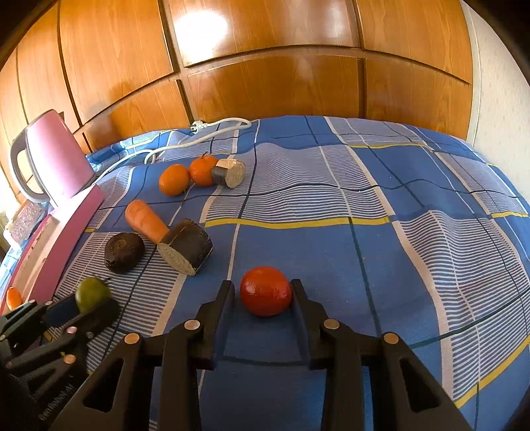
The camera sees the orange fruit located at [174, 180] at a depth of 0.214 m.
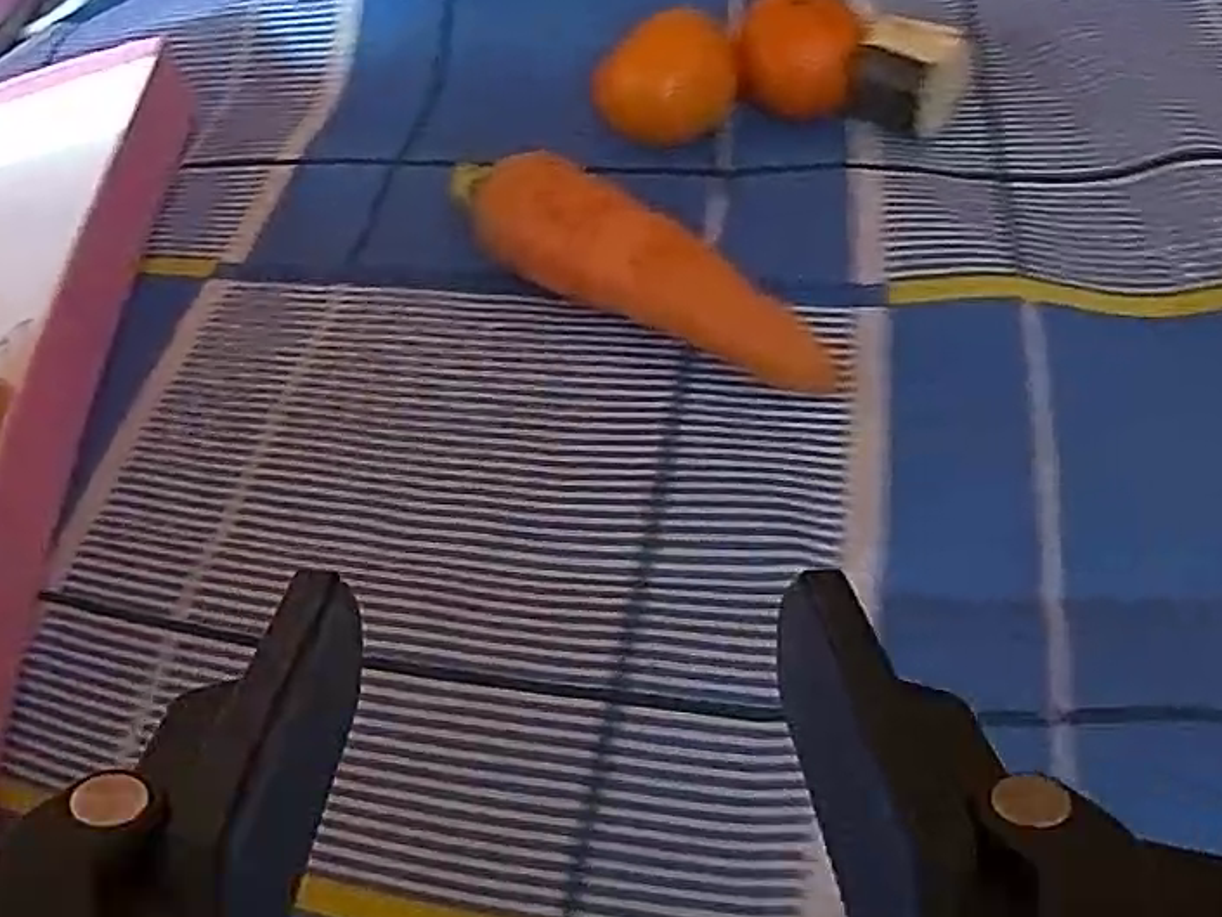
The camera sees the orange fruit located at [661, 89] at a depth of 0.282 m.
